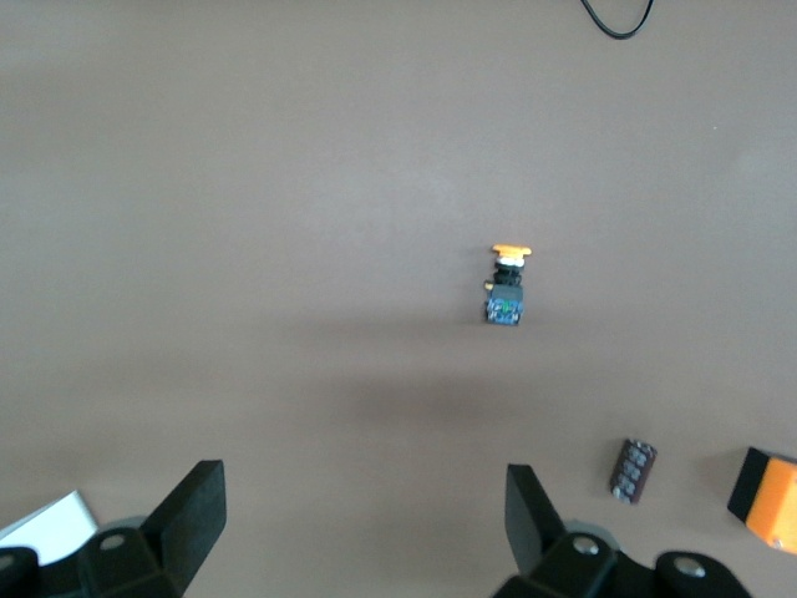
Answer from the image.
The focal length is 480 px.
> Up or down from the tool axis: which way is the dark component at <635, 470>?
down
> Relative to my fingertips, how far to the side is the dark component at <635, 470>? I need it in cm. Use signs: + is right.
25.9
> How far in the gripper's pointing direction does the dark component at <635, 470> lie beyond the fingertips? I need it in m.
0.319
